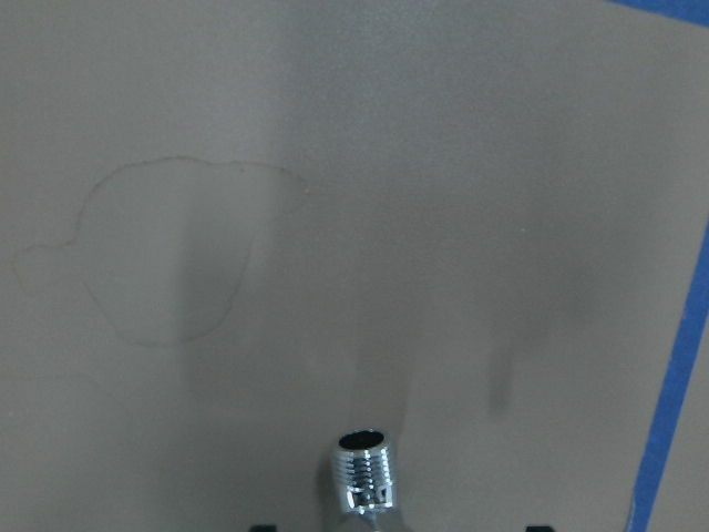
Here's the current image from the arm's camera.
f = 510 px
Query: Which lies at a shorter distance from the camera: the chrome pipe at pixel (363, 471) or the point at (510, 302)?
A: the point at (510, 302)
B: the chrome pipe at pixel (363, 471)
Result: B
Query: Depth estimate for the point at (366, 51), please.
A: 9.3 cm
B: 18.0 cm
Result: B
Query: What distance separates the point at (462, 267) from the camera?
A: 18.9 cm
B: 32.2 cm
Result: A
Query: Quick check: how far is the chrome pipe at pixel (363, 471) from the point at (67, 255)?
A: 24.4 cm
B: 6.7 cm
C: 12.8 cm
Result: C
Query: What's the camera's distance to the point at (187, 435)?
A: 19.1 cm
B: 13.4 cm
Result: A
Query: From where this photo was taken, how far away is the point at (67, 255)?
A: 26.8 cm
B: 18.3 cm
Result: B
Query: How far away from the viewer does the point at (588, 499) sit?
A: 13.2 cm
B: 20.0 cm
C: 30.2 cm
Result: B
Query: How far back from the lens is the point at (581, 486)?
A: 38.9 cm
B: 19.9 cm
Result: B
